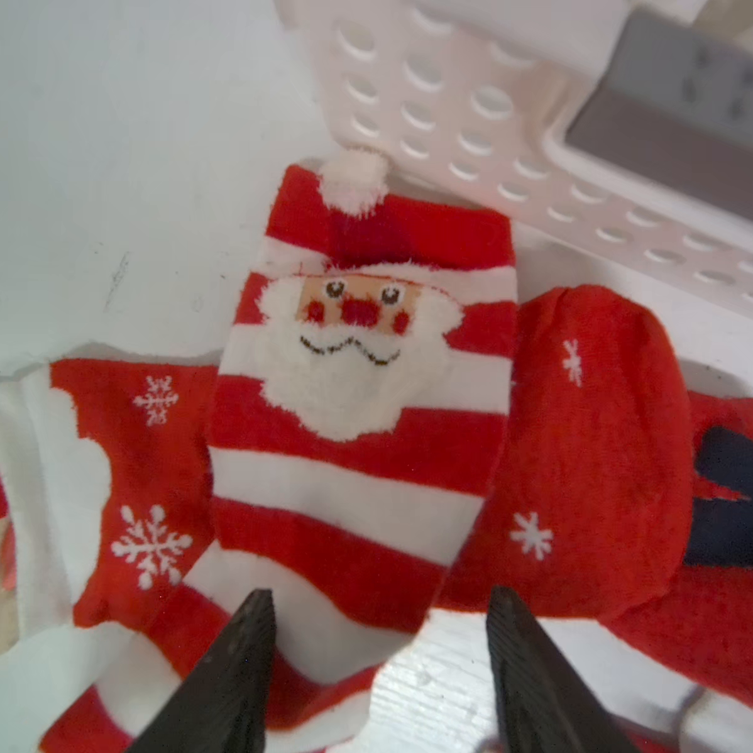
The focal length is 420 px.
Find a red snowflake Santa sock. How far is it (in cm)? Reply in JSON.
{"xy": [32, 514], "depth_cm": 12.4}
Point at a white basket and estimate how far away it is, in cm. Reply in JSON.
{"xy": [430, 92], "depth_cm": 8.2}
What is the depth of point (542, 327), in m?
0.11
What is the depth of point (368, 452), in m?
0.10
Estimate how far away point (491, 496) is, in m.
0.11
